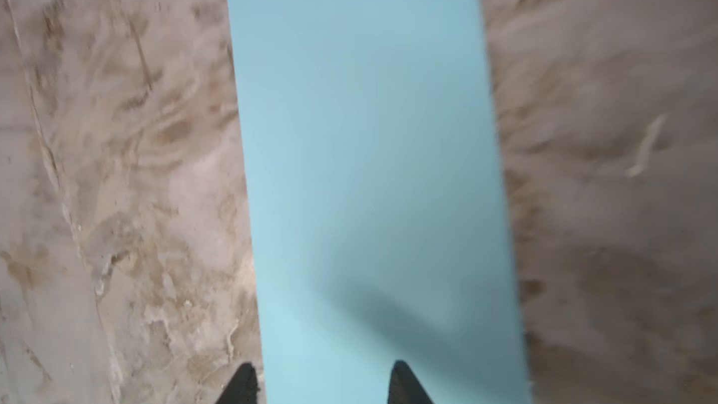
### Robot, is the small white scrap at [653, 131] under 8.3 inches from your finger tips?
Yes

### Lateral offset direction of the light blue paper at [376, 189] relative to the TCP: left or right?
Right.

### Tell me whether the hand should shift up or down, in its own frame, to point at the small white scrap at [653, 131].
Move the gripper up.

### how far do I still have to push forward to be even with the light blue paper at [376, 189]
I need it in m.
About 0.053 meters along the axis.

